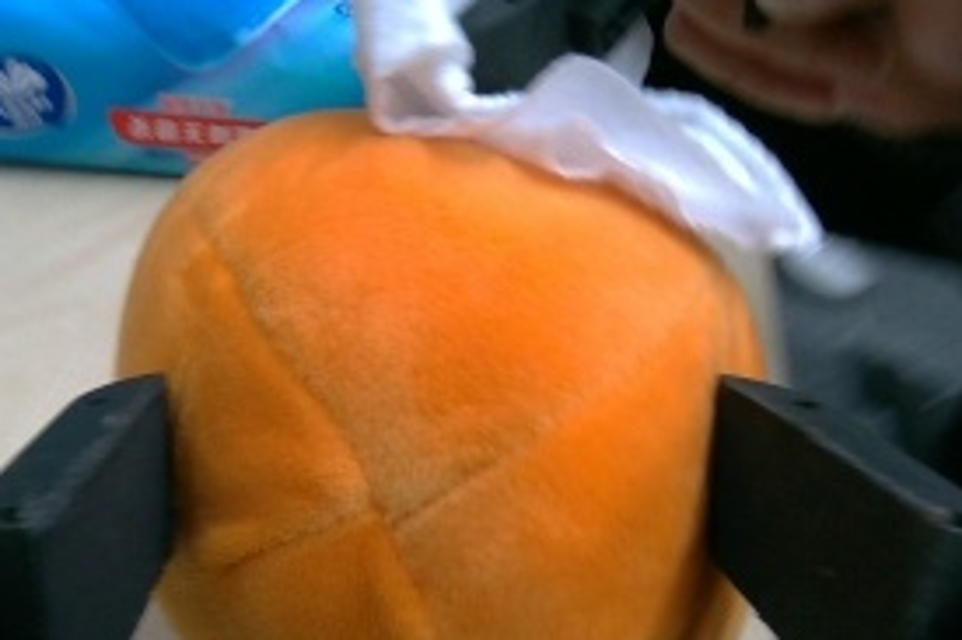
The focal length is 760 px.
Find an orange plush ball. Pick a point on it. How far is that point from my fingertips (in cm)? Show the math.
Where the fingertips would meet: at (434, 421), depth ~ 11.4 cm
Orange plush ball: at (439, 333), depth ~ 7.8 cm
Ahead = object depth - fingertip depth = 7.8 - 11.4 = -3.6 cm
Right of the fingertips ~ -0.3 cm
Down from the fingertips ~ -1.1 cm
Straight-line distance = sqrt(ahead**2 + right**2 + down**2) = sqrt((-3.6)**2 + (-0.3)**2 + (-1.1)**2) = 3.8 cm
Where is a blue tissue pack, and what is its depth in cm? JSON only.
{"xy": [106, 61], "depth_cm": 26.8}
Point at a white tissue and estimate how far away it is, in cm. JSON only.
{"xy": [613, 134], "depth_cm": 10.1}
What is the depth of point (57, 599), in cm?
6.4
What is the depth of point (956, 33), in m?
0.166
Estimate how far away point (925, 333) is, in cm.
140.6
